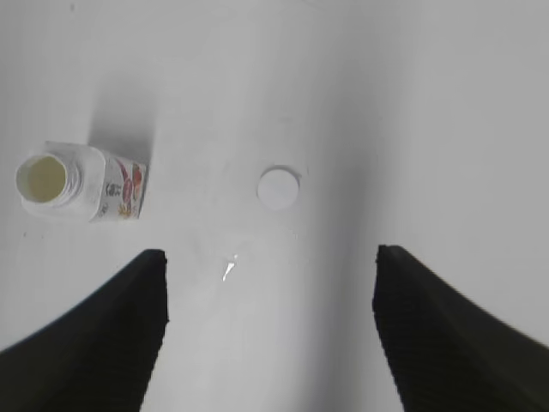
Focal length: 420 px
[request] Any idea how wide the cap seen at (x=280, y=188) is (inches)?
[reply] roughly 1.6 in
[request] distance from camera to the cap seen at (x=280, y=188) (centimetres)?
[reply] roughly 39.9 cm
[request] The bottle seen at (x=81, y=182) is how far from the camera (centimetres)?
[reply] roughly 29.7 cm
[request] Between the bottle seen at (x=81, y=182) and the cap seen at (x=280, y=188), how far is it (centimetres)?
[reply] roughly 17.4 cm
